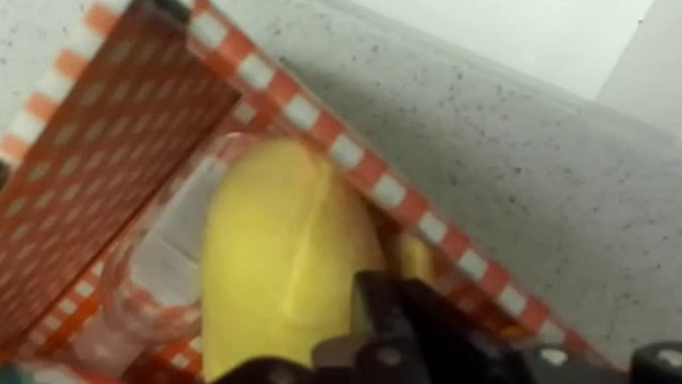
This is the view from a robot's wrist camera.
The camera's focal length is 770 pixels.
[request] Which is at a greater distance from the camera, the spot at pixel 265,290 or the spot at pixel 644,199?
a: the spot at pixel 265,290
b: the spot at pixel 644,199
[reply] b: the spot at pixel 644,199
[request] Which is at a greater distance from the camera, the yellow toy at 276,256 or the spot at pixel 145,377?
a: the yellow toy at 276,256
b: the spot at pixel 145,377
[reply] b: the spot at pixel 145,377
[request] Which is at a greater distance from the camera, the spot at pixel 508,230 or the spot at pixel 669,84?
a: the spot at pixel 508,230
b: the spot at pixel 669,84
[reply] b: the spot at pixel 669,84
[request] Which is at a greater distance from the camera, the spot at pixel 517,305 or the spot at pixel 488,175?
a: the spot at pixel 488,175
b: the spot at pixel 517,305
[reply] a: the spot at pixel 488,175
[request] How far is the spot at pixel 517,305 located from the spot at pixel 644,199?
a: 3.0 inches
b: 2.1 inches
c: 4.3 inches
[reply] c: 4.3 inches
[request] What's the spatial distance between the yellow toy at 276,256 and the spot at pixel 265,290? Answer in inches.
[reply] 0.3 inches.
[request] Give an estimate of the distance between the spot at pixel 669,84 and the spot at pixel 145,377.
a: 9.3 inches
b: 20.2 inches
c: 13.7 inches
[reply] a: 9.3 inches
